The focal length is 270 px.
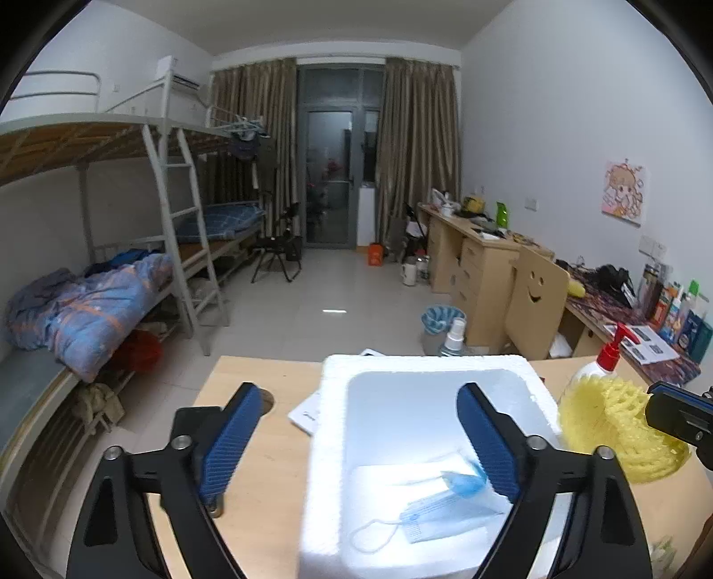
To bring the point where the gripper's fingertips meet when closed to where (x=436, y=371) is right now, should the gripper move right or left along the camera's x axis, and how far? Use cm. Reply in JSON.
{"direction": "right", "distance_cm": 5.9}

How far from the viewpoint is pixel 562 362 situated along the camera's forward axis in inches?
17.75

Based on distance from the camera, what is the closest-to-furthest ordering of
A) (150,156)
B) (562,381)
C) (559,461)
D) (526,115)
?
(559,461), (562,381), (150,156), (526,115)

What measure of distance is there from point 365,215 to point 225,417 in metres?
3.613

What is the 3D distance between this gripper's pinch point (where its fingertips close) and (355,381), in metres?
0.064

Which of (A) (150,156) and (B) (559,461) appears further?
(A) (150,156)

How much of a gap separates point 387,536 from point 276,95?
3892mm

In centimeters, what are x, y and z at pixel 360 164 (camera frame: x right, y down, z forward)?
(3.0, -189.5, 321.6)

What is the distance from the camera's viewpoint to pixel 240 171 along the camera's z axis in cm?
300.4

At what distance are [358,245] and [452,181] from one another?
152.7 cm

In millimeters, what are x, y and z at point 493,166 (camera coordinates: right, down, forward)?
(1326, -1405, 2183)

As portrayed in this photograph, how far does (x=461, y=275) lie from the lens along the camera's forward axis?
72.65 inches

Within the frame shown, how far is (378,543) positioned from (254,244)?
3.049m

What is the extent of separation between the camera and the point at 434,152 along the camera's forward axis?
2.983 meters

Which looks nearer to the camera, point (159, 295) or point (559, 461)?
point (559, 461)

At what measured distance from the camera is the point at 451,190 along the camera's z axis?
3125 millimetres

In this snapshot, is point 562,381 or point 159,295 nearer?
point 562,381

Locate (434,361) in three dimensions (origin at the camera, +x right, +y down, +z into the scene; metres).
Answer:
(0.059, 0.041, 0.207)

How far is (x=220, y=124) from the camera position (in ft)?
8.649

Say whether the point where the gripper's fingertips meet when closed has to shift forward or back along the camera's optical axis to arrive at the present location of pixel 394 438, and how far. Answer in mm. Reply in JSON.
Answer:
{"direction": "forward", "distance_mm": 98}

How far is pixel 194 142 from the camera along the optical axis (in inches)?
72.82

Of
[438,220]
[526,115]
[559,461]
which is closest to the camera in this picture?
[559,461]

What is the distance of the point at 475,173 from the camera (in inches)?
102.85

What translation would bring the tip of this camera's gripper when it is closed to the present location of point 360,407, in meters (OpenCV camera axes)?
(0.002, 0.042, 0.074)

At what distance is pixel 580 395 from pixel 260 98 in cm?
392.1

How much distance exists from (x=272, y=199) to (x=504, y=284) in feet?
9.499

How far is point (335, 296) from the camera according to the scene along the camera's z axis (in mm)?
2419
